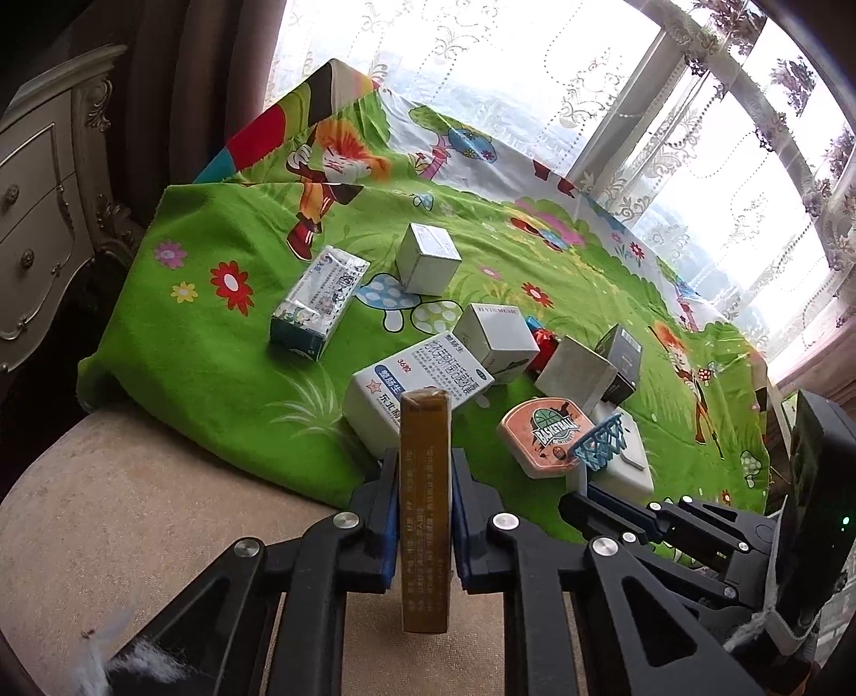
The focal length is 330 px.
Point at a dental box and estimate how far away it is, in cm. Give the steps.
Location: (426, 514)
Edge pixels: (399, 510), (450, 510)
Apparent size = 450 - 399 = 51 px
Actual size ≈ 1.4 cm
Distance from the camera = focal length * actual size / apparent size = 330 * 1.4 / 51 = 9.1 cm
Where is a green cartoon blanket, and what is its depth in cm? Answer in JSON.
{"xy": [214, 375], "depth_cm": 14.1}
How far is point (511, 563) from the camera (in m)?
0.067
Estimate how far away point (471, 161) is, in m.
0.476
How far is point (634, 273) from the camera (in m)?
0.534
